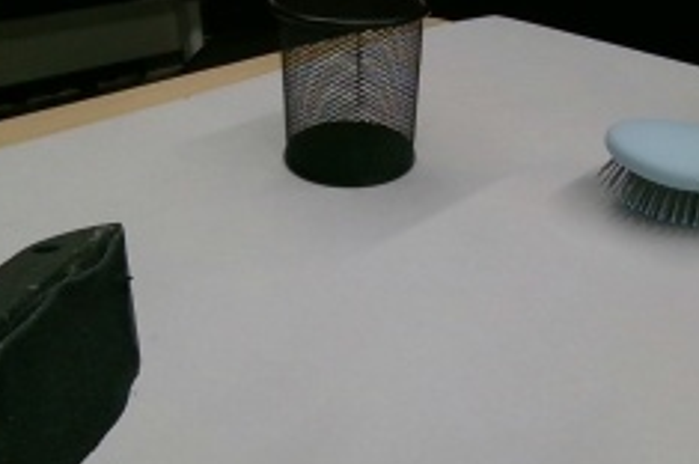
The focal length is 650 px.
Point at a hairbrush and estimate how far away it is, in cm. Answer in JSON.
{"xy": [694, 176], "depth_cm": 34.3}
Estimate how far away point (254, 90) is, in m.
0.51
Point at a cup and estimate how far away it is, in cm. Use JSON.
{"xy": [355, 153], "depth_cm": 37.2}
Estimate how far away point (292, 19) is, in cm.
33.3
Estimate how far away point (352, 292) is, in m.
0.30
